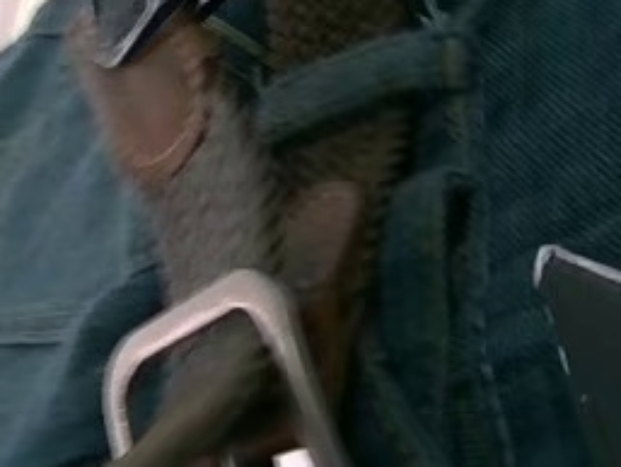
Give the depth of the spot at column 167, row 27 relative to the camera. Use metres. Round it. About 0.17 metres from the camera.
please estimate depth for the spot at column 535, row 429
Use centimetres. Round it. I'd say 13 centimetres.
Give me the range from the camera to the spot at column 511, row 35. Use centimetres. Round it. Its depth is about 16 centimetres.
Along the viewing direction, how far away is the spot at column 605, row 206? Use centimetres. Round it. The camera is 14 centimetres from the spot at column 605, row 206.
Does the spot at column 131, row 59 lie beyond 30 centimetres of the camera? No
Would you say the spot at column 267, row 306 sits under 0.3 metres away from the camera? Yes
